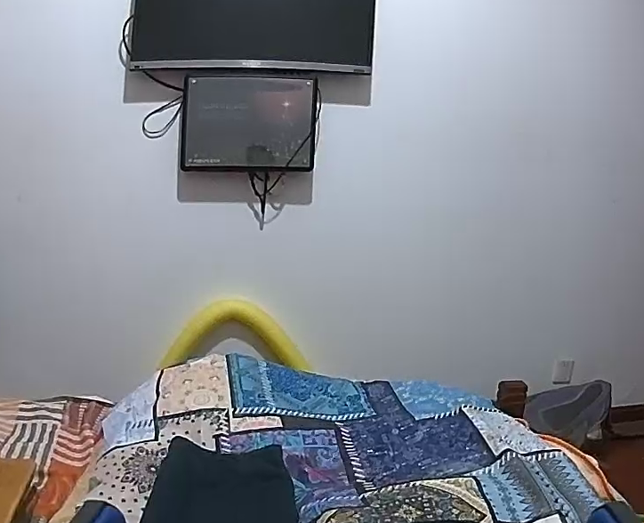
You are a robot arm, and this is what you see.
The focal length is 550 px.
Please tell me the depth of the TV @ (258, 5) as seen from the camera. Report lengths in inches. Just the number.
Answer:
58.9
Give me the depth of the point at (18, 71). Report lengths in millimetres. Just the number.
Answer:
1465
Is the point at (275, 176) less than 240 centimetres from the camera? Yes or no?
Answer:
yes
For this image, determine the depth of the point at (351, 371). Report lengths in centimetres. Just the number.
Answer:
181.6
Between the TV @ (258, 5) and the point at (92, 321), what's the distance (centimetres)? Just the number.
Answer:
108.8
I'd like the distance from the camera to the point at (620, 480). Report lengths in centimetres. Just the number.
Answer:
156.8
